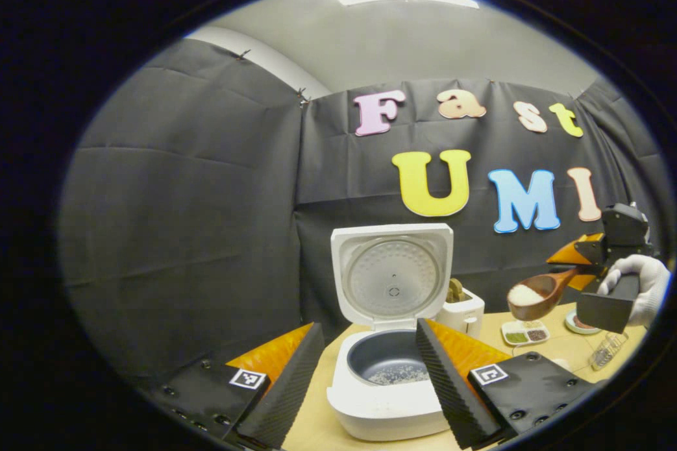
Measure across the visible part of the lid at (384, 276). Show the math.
Physical span ≈ 26.0 cm
Opposite edges: (334, 280), (450, 272)
Apparent span = √((450 − 334)² + (280 − 272)²) = 116 px
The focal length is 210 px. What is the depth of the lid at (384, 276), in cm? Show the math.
Distance = focal length × physical span ÷ apparent span = 210 × 26.0 ÷ 116 = 47.1 cm
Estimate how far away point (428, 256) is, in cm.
43.4
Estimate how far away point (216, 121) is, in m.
0.57
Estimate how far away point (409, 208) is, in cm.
91.2
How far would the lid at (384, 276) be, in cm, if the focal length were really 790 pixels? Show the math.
Distance = focal length × physical span ÷ apparent span = 790 × 26.0 ÷ 116 = 177.1 cm
